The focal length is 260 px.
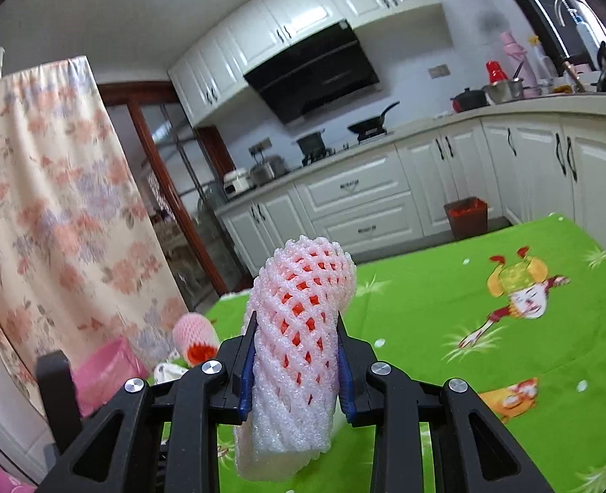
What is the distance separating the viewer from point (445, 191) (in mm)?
1399

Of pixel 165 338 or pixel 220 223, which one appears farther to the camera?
pixel 220 223

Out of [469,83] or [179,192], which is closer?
[469,83]

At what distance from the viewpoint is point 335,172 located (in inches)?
64.07

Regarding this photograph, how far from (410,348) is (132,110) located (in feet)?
7.89

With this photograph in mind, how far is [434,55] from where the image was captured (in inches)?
55.30

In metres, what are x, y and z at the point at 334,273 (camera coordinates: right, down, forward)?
(0.015, 0.013, 0.125)

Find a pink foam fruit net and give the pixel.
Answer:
(299,335)

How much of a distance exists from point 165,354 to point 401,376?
2.845 ft

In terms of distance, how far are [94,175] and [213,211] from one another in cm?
172.8

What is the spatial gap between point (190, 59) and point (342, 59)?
1.38 meters

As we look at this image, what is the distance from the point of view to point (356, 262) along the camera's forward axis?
185.3 cm

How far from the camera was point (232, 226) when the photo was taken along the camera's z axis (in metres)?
2.14

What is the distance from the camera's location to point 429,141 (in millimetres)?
1312

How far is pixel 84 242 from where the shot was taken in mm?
576

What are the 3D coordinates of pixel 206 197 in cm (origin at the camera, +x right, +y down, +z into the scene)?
(-91.8, -46.9, 231.5)

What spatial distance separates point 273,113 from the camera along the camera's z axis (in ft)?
6.94

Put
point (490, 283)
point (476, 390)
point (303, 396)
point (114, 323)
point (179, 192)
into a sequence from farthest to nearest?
1. point (179, 192)
2. point (114, 323)
3. point (490, 283)
4. point (476, 390)
5. point (303, 396)
